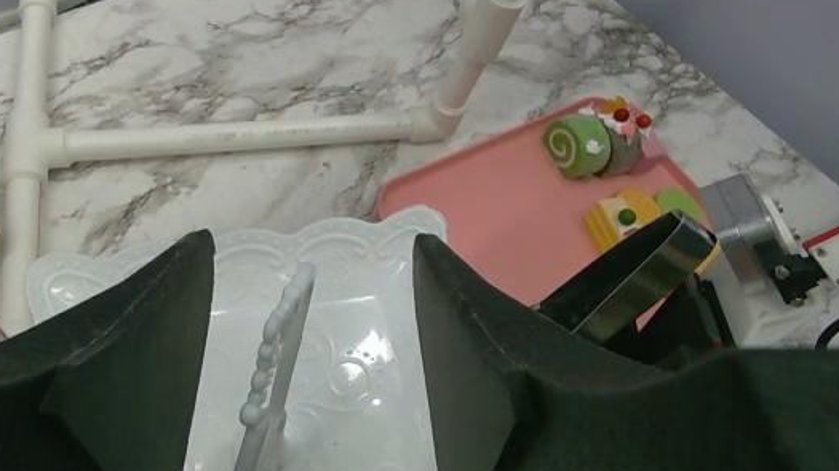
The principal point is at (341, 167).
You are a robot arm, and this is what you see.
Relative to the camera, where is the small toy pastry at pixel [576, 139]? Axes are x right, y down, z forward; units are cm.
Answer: (21.7, -2.6, 57.5)
